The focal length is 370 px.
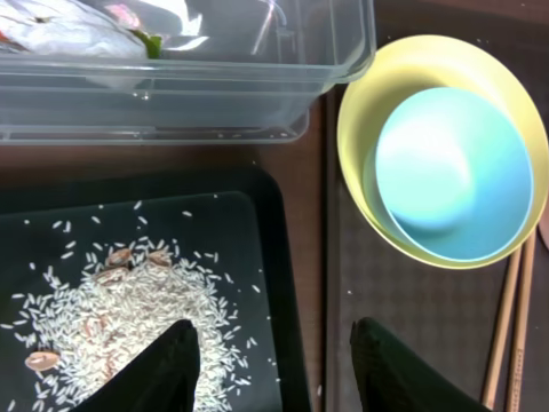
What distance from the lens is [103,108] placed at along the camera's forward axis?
8.72 inches

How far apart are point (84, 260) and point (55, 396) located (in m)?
0.083

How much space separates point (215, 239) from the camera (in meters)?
0.257

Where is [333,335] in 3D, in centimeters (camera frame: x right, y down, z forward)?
(4.2, 9.2, 26.4)

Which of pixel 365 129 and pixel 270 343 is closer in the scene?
pixel 270 343

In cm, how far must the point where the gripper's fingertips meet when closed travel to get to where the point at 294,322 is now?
14.8

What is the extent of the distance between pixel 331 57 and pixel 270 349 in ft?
0.634

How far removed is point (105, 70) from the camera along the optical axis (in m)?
0.160

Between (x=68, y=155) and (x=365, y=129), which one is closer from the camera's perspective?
(x=68, y=155)

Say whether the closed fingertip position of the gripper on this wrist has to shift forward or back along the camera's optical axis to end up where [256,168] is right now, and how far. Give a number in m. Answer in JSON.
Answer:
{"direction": "forward", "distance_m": 0.135}

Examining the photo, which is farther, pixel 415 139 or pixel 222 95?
pixel 415 139

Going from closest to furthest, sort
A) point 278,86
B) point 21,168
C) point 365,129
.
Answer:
point 278,86
point 21,168
point 365,129

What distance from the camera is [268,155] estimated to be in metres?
0.275

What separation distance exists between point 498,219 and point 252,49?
219mm

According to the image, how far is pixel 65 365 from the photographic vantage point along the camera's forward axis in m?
0.225

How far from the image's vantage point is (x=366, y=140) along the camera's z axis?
0.285 meters

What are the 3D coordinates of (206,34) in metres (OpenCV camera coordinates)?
(-0.051, -0.127, 0.275)

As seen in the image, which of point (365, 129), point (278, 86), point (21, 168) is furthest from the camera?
point (365, 129)

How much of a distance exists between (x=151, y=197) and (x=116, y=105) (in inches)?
2.45

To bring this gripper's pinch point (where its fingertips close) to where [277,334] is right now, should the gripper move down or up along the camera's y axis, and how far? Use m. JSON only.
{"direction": "down", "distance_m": 0.054}

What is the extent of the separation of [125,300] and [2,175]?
112mm

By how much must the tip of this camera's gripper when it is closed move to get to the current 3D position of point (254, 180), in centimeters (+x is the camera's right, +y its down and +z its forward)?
(-1.1, -5.1, 14.8)

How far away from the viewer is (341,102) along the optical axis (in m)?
0.271

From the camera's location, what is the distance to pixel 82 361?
0.743ft

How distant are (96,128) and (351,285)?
0.685 ft

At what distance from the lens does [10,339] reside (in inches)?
8.69

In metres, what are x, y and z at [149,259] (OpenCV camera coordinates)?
(-0.083, 0.035, 0.244)
